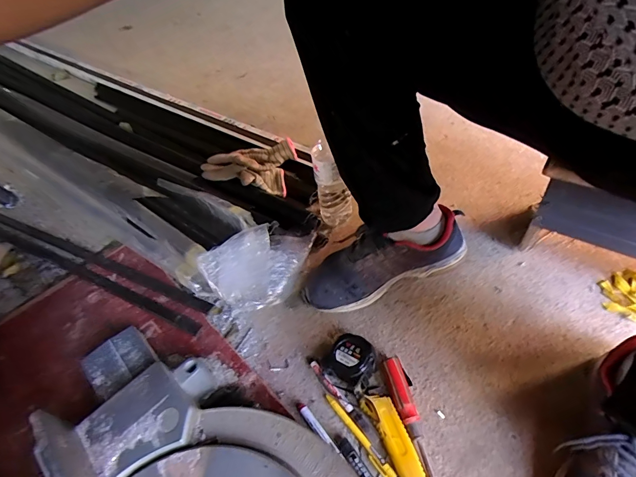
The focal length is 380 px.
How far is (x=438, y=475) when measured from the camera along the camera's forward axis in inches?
17.73

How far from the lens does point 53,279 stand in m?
0.711

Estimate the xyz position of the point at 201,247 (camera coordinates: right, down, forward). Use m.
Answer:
(-0.184, 0.014, 0.601)

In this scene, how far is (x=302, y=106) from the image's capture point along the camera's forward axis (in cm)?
103.4

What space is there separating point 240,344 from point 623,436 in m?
0.477

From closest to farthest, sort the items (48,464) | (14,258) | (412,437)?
(48,464), (412,437), (14,258)

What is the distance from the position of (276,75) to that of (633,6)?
1.113 meters

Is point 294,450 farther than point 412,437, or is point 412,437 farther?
point 412,437

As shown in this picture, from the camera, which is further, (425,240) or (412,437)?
(425,240)

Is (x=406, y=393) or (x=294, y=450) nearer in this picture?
(x=294, y=450)

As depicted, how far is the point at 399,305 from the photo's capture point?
0.615 meters

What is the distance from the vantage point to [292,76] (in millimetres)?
1133

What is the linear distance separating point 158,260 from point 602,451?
24.99 inches

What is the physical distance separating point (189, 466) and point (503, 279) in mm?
520

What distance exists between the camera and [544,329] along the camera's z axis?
55.7 cm

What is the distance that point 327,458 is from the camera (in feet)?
1.304

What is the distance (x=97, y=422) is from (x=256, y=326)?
249 mm

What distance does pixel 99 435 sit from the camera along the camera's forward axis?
16.58 inches

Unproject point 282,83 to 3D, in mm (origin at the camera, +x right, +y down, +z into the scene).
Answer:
(-105, -459, 1129)

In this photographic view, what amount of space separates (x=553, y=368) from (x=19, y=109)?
132.3 centimetres

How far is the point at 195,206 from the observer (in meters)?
0.749

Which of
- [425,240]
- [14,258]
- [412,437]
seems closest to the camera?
[412,437]

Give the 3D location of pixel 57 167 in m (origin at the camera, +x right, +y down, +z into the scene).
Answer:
(-0.570, -0.156, 0.834)
